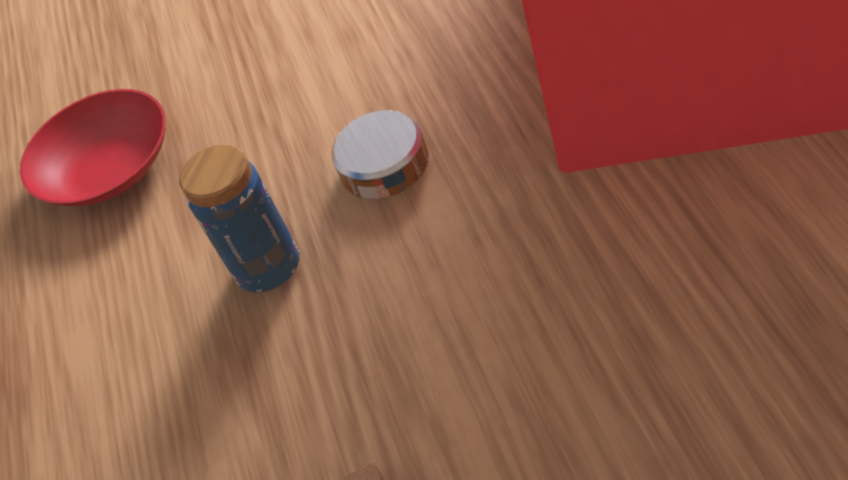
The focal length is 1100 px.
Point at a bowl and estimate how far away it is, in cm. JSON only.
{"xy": [94, 148], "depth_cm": 112.9}
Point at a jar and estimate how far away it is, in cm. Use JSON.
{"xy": [239, 218], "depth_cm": 87.8}
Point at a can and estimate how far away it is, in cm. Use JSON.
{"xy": [380, 154], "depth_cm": 97.6}
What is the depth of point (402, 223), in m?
0.97
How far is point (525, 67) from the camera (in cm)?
105.4
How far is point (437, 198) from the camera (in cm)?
97.4
